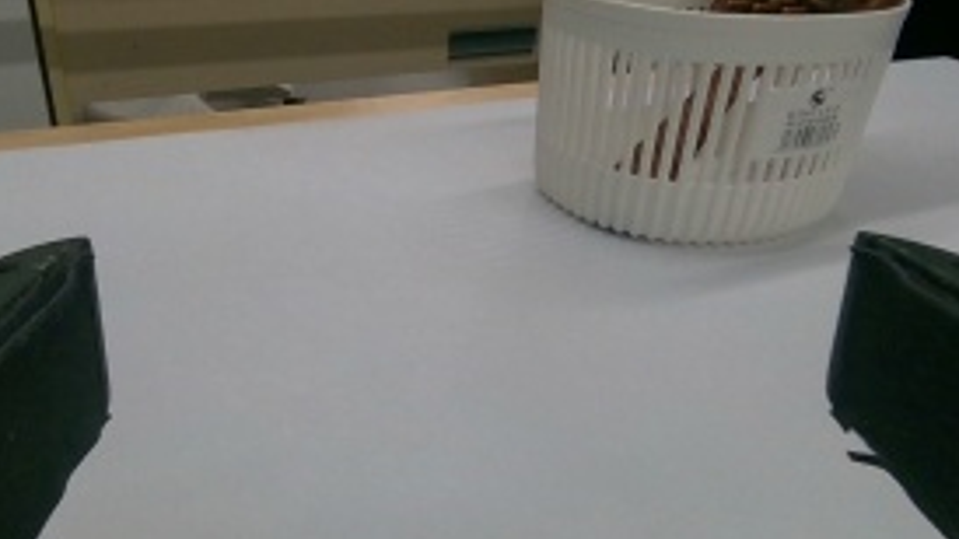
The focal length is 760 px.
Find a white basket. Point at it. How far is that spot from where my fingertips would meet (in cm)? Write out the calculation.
Where the fingertips would meet: pixel (450, 267), depth: about 11.4 cm
White basket: pixel (687, 155), depth: about 31.0 cm
Ahead = object depth - fingertip depth = 31.0 - 11.4 = 19.6 cm
Right of the fingertips: about 11.4 cm
Down from the fingertips: about -3.3 cm
Distance = sqrt(ahead^2 + right^2 + down^2) = sqrt(19.6^2 + 11.4^2 + (-3.3)^2) = 22.9 cm
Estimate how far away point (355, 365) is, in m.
0.26
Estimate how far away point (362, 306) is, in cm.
28.7
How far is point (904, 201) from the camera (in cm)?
38.1
